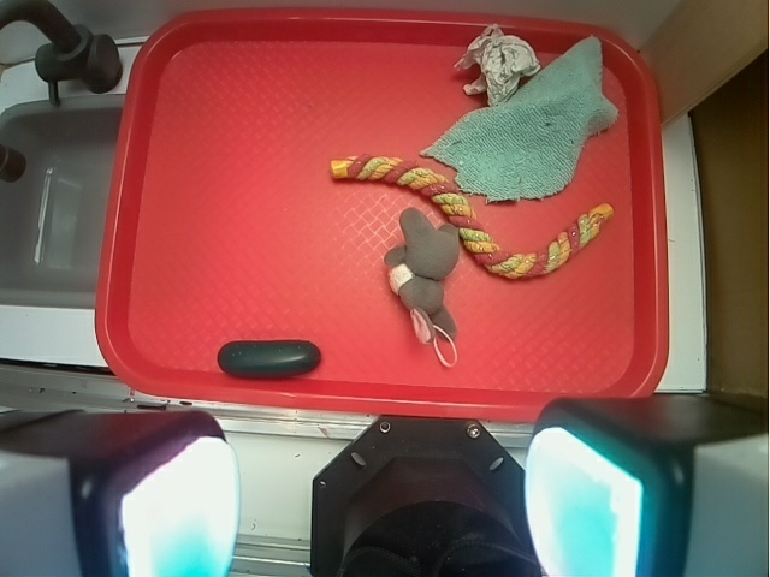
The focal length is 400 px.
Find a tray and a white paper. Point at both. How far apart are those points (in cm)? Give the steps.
Tray: at (240, 156), depth ≈ 32.6 cm
White paper: at (496, 59), depth ≈ 27.8 cm
Offset in the image plane ≈ 20.7 cm
Depth offset = 32.6 − 27.8 = 4.8 cm
Total distance = √(offset in the image plane² + depth offset²) = √(20.7² + 4.8²) = 21.2 cm
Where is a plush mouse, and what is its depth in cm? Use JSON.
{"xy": [425, 266], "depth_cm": 28.3}
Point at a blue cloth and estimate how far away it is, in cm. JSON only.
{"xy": [529, 144], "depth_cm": 29.6}
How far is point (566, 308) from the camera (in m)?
0.303
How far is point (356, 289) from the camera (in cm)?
31.3
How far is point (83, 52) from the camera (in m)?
0.334
